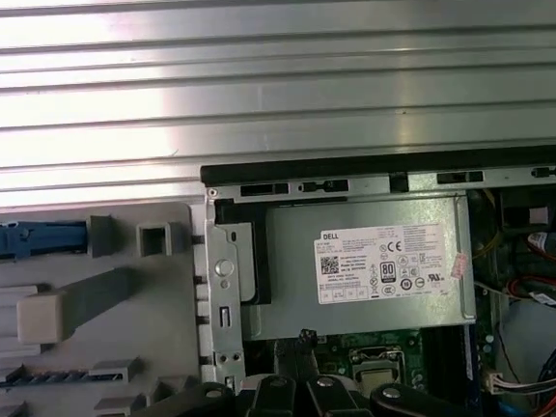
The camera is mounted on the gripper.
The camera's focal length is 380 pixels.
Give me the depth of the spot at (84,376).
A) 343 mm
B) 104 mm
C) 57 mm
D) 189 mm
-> A)
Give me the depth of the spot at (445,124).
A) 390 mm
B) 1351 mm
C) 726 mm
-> A)
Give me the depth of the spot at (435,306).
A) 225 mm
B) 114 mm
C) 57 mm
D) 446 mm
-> A)
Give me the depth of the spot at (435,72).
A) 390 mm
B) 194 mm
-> A)
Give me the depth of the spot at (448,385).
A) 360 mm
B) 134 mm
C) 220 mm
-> A)
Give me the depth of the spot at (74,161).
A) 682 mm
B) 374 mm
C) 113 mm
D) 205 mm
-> B)
